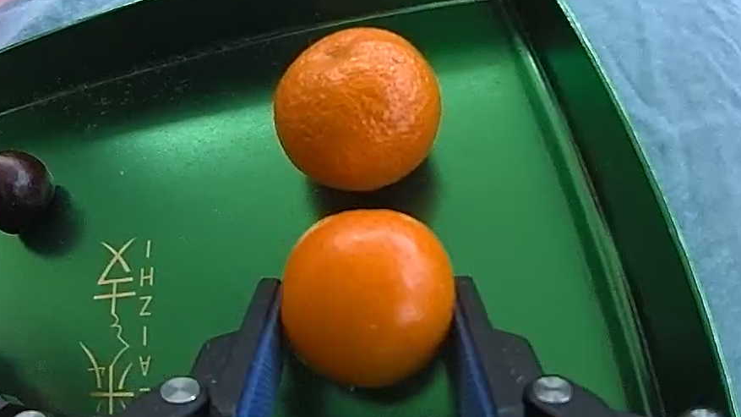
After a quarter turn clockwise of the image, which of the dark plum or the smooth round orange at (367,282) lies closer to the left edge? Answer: the smooth round orange
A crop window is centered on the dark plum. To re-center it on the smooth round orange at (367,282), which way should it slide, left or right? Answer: right
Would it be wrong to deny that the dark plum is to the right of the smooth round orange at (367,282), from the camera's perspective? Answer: no
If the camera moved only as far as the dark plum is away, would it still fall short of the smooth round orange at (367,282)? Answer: no
